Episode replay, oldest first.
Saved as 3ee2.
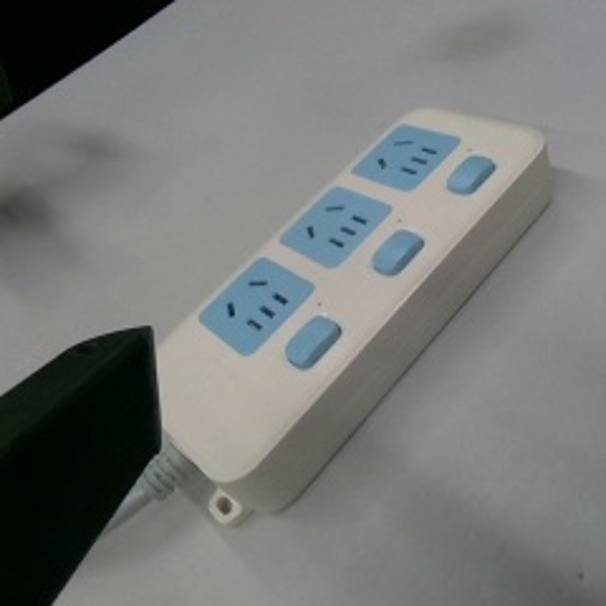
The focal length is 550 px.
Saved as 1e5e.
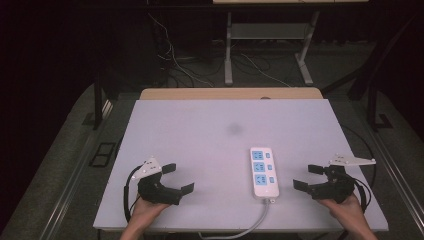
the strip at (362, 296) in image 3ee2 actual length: 18.1 cm.
